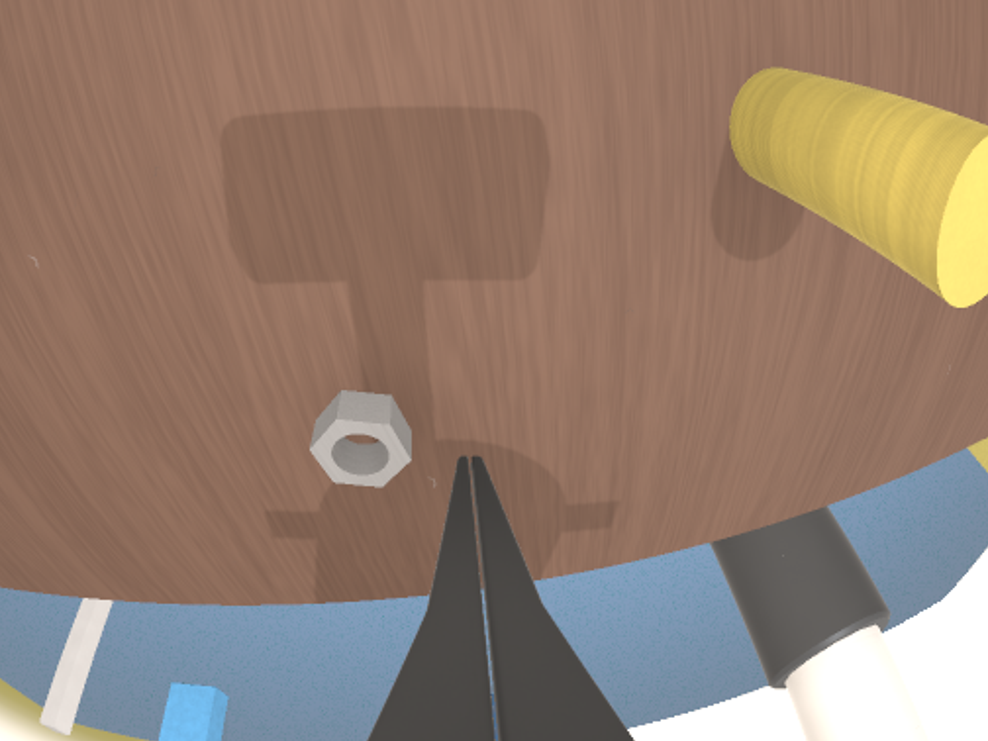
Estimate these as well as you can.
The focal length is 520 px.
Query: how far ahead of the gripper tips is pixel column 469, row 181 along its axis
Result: 0.3 in
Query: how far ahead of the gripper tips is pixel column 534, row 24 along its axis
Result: 0.4 in
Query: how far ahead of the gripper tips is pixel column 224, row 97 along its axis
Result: 0.3 in
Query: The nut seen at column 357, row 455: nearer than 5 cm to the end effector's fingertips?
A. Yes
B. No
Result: A. Yes
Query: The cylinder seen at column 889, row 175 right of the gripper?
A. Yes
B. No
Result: A. Yes
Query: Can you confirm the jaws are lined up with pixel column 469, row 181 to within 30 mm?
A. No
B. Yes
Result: A. No
